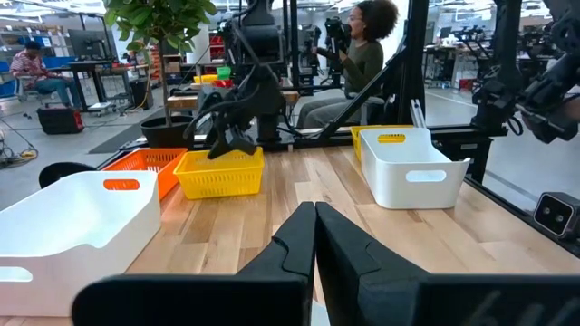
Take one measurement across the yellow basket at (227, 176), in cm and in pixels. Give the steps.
Real size ≈ 14.9 cm
Opposite edges: (177, 176), (262, 170)
Size in the image = √((262 − 177)² + (176 − 170)²) = 85 px
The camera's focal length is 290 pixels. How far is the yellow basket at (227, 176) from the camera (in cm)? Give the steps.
Depth = focal length × real size / size in the image = 290 × 14.9 / 85 = 50.8 cm
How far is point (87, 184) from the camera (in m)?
0.456
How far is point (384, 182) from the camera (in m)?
0.458
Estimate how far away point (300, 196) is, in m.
0.539
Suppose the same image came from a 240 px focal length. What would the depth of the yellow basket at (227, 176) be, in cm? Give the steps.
Depth = focal length × real size / size in the image = 240 × 14.9 / 85 = 42.1 cm
